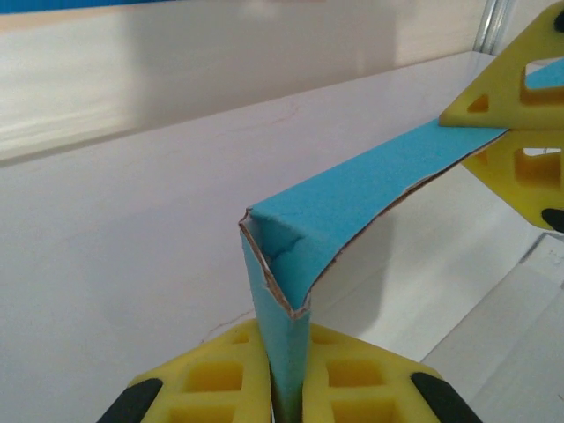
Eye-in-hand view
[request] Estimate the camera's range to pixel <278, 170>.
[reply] Approx. 33.3 cm.
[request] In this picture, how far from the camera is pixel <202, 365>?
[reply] Approx. 7.0 cm.
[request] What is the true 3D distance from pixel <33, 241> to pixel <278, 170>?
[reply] Approx. 20.8 cm.
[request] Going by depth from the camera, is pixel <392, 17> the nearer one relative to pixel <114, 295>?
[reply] No.
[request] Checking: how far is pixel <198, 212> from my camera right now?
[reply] Approx. 28.3 cm.
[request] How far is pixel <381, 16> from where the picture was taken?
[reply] Approx. 53.5 cm.
